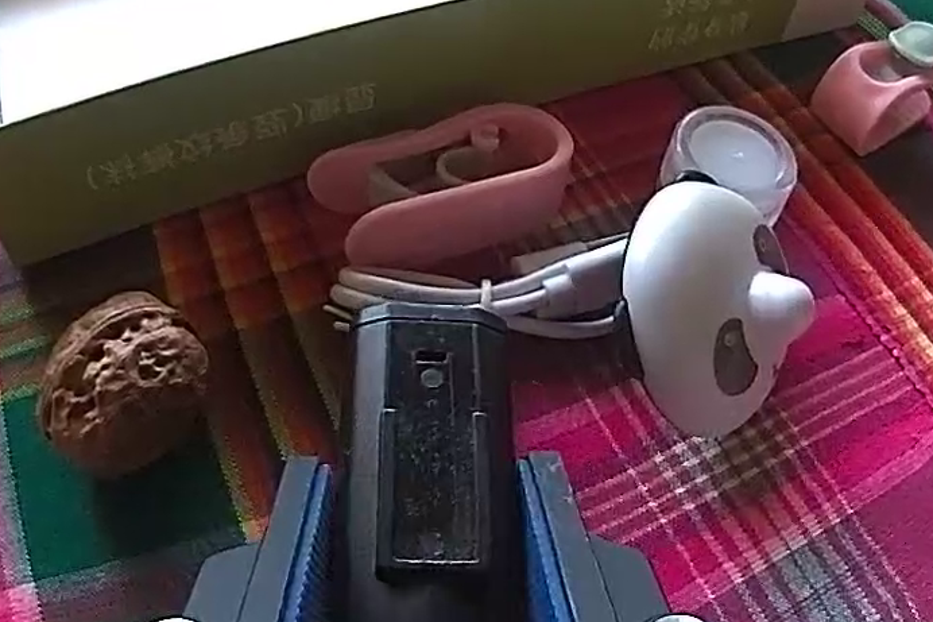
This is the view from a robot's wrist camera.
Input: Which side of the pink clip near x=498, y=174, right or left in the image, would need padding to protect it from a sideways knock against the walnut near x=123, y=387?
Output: left
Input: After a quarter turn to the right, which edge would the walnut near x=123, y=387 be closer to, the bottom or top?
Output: top
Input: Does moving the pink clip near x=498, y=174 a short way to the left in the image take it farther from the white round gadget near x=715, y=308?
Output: yes
